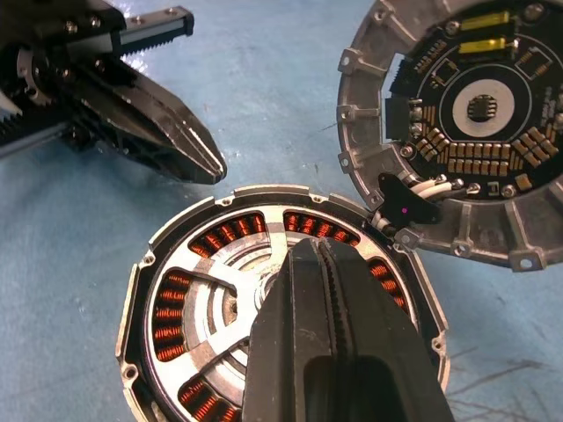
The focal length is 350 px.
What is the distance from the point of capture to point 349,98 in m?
0.119

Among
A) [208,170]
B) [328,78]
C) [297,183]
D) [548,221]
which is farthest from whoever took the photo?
[328,78]

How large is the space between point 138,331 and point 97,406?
0.037m

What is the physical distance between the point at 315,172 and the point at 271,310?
0.125m

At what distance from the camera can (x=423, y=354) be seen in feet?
0.199

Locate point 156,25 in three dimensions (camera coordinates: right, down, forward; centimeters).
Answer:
(-5.8, -9.0, 16.4)

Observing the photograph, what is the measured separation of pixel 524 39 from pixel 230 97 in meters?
0.179

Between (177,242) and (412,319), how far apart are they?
0.252 ft

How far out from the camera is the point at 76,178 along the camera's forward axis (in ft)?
0.577

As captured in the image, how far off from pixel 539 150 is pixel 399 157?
37mm

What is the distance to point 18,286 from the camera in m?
0.136

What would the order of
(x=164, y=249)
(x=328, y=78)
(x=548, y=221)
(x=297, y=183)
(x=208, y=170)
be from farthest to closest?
(x=328, y=78)
(x=297, y=183)
(x=208, y=170)
(x=164, y=249)
(x=548, y=221)

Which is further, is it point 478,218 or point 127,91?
point 127,91

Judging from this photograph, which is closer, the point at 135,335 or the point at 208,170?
the point at 135,335

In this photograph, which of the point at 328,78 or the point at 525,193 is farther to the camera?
the point at 328,78

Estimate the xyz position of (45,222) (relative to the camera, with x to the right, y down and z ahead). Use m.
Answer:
(-0.106, 0.005, 0.157)

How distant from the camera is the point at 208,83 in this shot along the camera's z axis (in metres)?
0.245

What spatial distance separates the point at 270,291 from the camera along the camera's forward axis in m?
0.080

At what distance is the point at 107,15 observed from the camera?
14.4 cm

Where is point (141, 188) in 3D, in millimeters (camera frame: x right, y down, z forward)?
(-68, -12, 173)

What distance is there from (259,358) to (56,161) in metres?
0.175

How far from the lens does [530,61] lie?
8.6cm

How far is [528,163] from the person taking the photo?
0.092m
